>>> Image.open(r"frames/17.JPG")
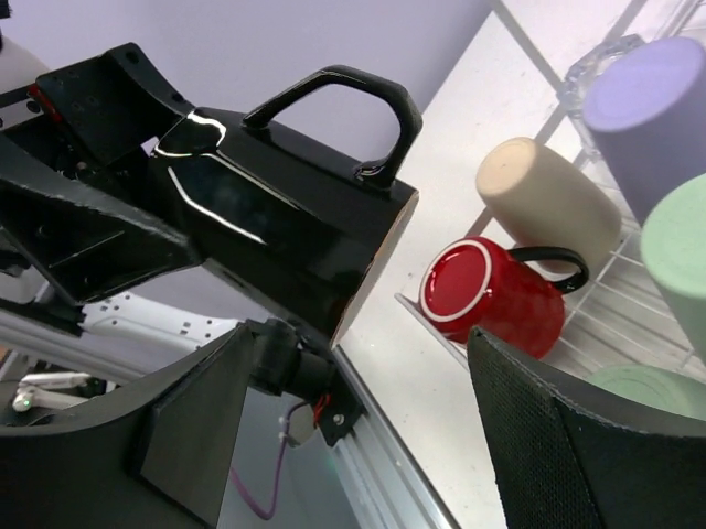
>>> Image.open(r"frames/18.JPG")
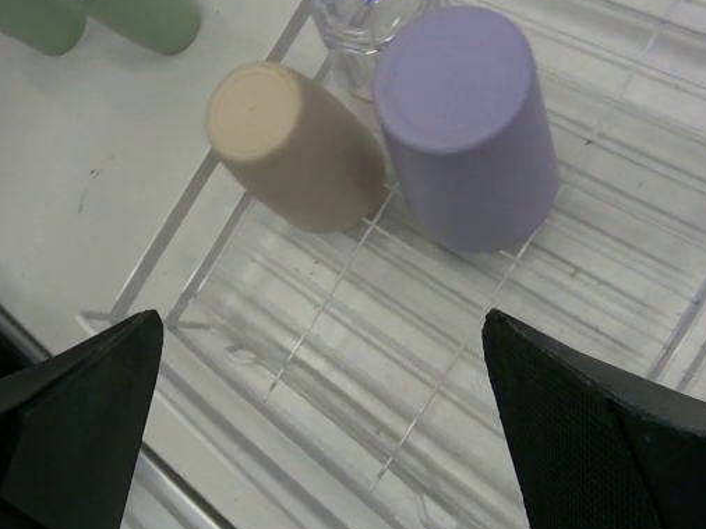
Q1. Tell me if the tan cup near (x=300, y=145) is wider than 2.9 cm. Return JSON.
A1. {"result": true}

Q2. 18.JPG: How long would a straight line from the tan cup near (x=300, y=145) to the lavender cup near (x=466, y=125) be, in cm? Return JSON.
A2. {"result_cm": 8.6}

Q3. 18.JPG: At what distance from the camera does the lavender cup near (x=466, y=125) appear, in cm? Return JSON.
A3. {"result_cm": 19.8}

